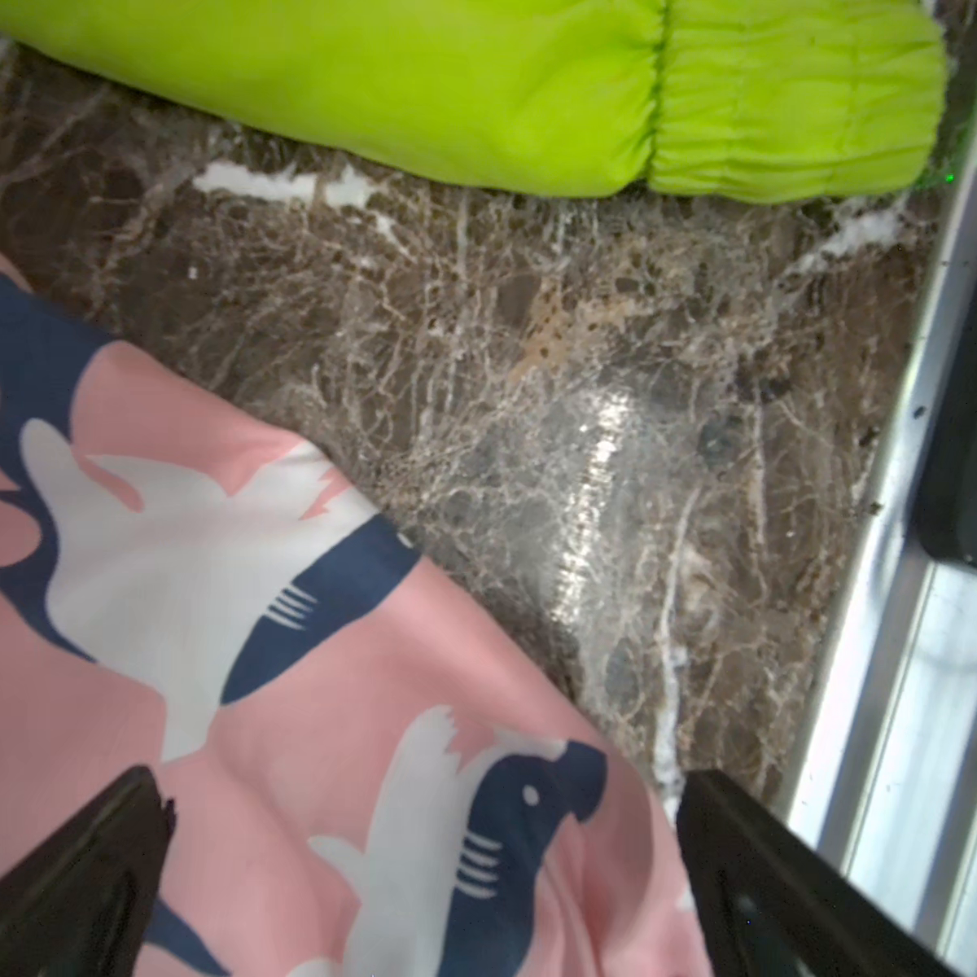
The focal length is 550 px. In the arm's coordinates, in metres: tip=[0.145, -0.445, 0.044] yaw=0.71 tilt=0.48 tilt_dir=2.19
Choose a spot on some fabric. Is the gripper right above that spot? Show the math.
Fabric: at (10, 575)
Where the gripper would land: (424, 743)
Error right in the picture ~ -0.088 m
Error up in the picture ~ 0.033 m
Picture right, in the arm's axes = (cos(yaw), sin(yaw)) = (cos(0.71), sin(0.71)) = (0.758, 0.652)
Picture up, in the arm's axes = (-sin(yaw), cos(yaw)) = (-0.652, 0.758)
Move = error right * picture right + error up * picture up = -0.088 * (0.758, 0.652) + 0.033 * (-0.652, 0.758) = (-0.088, -0.032) m
Target = tip + move = (0.145, -0.445) + (-0.088, -0.032) = (0.057, -0.477) m
Distance to move = sqrt((-0.088)**2 + (-0.032)**2) = 0.094 m
Lined up (within 0.02 m)? 0.094 >= 0.02, so no
